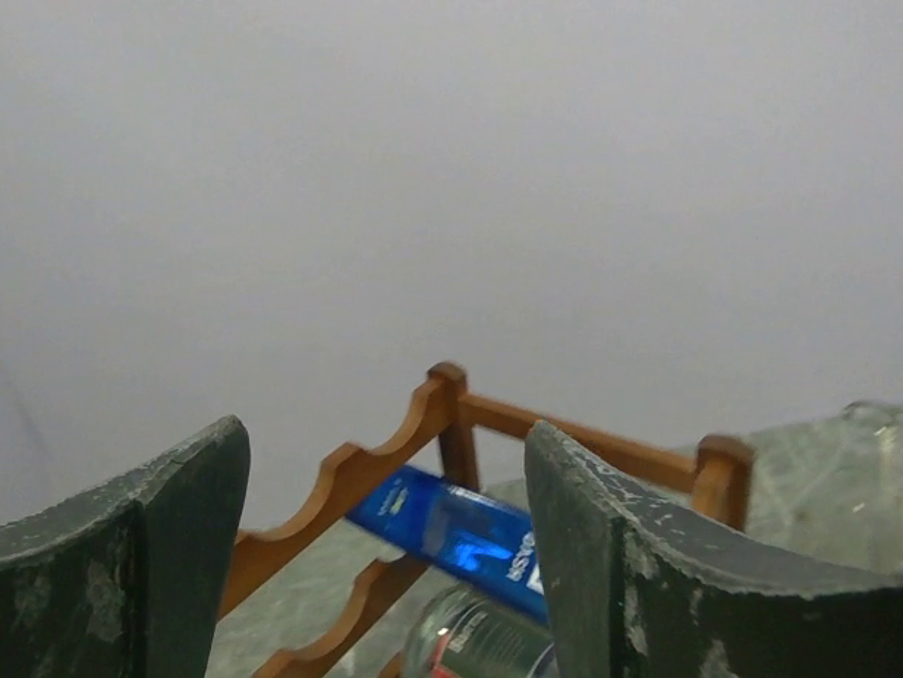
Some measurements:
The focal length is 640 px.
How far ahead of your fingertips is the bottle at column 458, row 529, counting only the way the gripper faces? 10.3 centimeters
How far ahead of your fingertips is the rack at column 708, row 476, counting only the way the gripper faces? 9.0 centimeters
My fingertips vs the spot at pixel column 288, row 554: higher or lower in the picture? Higher
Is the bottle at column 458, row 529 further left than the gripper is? No
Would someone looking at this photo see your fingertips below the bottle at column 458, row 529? No
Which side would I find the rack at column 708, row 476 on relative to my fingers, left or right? Right
